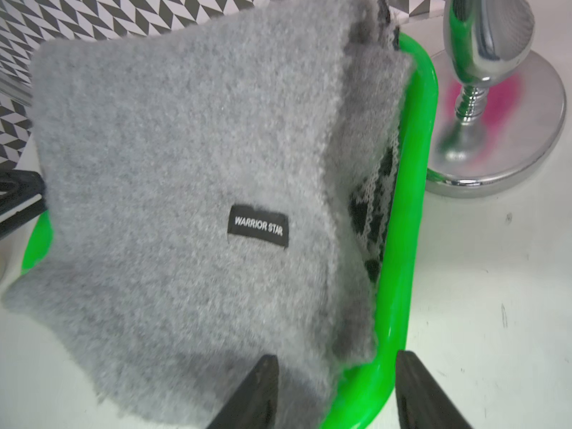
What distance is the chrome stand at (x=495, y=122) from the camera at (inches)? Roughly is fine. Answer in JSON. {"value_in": 8}
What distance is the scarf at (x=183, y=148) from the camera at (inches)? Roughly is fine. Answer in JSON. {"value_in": 7}
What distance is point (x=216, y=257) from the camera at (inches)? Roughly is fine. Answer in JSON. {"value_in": 6}
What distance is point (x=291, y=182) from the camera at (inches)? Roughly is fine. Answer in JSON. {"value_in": 5}
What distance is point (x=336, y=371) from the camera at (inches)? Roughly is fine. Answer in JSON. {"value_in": 5}
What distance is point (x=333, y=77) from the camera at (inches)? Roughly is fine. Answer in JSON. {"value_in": 4}
